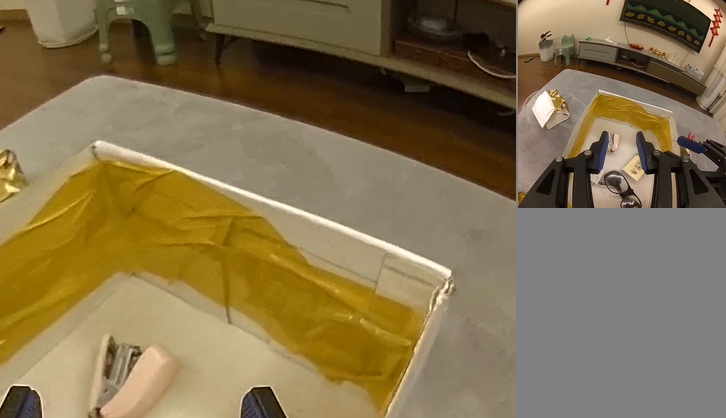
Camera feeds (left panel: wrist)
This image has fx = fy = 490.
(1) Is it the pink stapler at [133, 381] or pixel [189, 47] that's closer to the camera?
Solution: the pink stapler at [133, 381]
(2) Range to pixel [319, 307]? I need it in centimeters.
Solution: 26.4 centimeters
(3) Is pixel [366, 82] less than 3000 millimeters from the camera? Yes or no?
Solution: yes
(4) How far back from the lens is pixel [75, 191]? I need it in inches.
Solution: 11.5 inches
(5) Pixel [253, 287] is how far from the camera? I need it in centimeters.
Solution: 28.8 centimeters
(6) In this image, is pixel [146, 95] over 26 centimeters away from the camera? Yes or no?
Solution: yes
